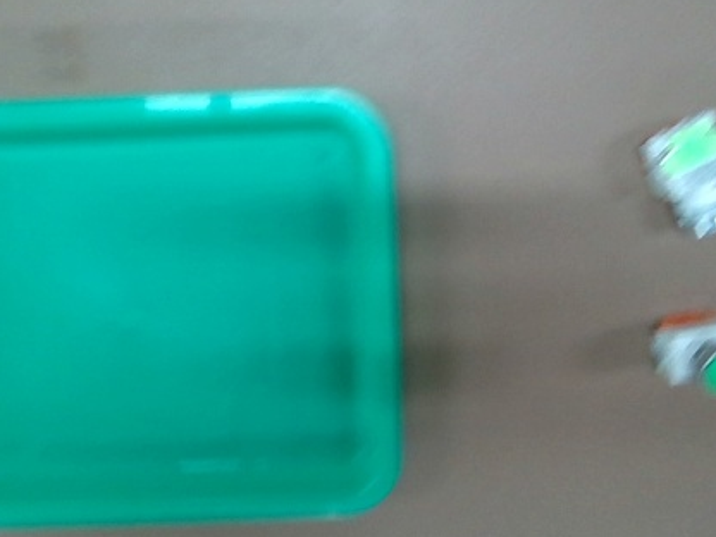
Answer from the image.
Depth to the tray at pixel [126, 310], please.
42 centimeters.

Report the depth value at the spot at pixel [95, 69].
39 centimeters.

Quick one: depth of the spot at pixel [43, 179]?
40 centimeters.

